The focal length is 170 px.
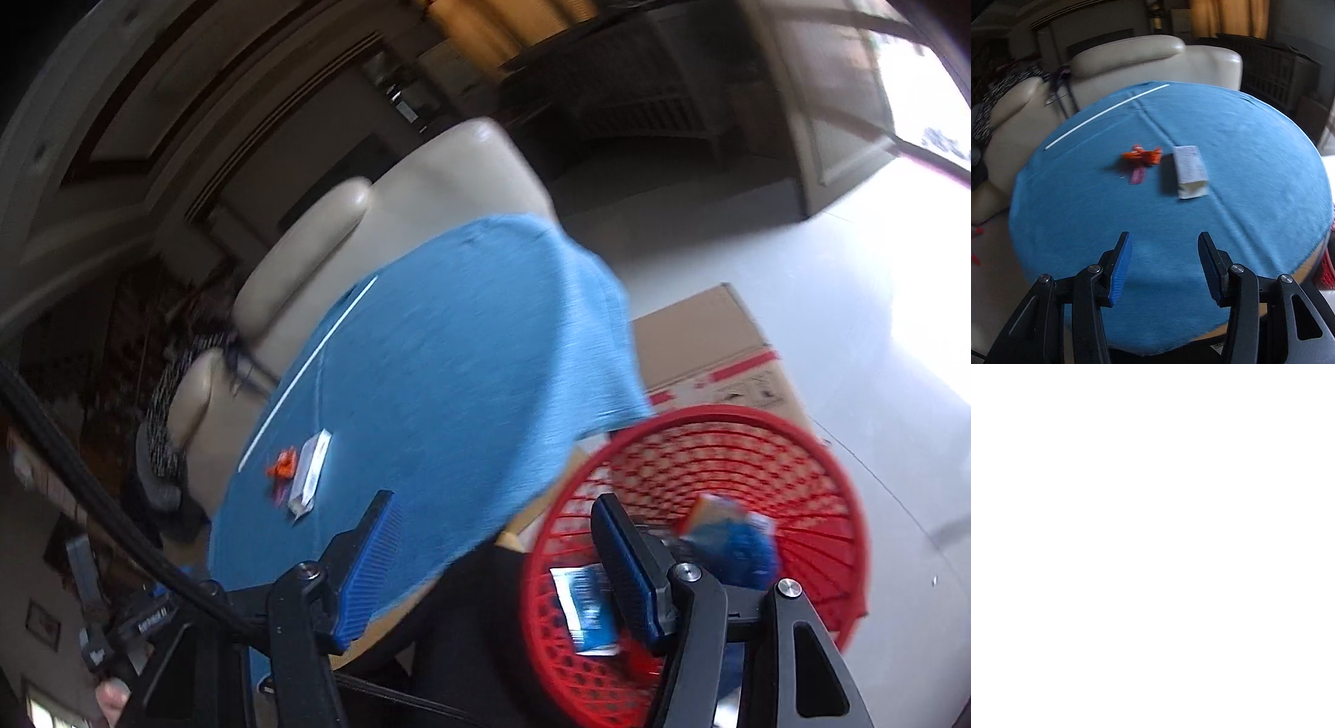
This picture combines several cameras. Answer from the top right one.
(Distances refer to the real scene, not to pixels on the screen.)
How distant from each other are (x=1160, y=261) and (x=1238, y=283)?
0.531 ft

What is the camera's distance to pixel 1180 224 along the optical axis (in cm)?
24.2

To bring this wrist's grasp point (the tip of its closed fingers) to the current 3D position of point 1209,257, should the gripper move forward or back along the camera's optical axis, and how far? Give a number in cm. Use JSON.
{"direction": "back", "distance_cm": 4.5}

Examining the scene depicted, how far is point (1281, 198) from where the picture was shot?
239mm

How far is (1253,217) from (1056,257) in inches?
12.61

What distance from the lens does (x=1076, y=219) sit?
0.274 meters

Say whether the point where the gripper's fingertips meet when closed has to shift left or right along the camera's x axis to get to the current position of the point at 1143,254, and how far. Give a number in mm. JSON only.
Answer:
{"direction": "left", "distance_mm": 22}

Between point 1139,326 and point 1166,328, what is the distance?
34 mm

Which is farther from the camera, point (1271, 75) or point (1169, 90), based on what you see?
point (1271, 75)

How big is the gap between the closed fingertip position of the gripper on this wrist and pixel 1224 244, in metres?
0.129

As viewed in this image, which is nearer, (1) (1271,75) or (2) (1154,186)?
(2) (1154,186)

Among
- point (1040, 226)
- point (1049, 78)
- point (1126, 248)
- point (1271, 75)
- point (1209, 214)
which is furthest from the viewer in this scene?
point (1271, 75)

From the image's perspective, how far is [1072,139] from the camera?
0.474m

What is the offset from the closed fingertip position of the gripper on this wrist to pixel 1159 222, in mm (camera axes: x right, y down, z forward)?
(1, 18, 122)

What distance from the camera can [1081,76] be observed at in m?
0.600

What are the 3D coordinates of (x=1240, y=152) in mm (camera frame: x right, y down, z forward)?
(184, -64, 327)

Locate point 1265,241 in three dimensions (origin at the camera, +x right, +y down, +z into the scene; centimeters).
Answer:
(16.1, 8.4, 19.8)

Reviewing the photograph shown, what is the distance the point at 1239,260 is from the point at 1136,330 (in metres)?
0.161

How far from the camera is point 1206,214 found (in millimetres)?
247

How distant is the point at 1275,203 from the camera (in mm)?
235

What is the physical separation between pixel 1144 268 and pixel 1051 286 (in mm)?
164

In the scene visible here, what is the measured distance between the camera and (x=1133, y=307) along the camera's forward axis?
0.564ft

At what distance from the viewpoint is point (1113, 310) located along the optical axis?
171 mm

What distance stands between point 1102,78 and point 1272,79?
186.5 centimetres

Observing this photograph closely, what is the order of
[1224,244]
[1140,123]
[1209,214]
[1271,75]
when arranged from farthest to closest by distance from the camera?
[1271,75] > [1140,123] > [1209,214] > [1224,244]

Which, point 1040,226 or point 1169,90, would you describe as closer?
point 1040,226

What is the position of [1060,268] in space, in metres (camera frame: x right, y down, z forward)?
(-0.148, 0.131, 0.216)
